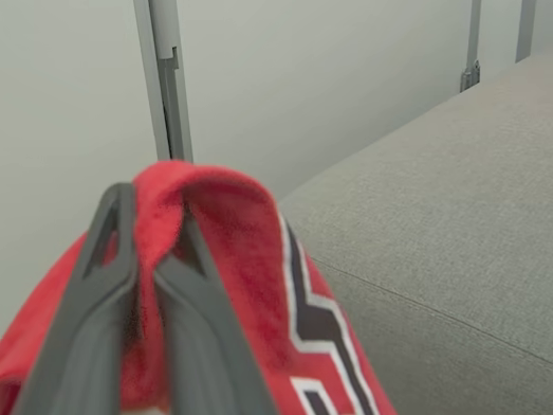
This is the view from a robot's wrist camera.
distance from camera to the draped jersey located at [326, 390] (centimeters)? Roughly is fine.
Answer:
10 centimeters
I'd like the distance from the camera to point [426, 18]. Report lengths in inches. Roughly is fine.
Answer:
50 inches
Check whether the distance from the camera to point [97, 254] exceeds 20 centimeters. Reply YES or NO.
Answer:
NO
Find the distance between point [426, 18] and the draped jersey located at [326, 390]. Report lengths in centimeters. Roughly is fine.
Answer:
130 centimeters
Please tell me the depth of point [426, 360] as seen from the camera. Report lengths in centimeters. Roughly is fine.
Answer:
48 centimeters
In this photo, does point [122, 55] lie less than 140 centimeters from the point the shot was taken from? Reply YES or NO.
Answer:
YES
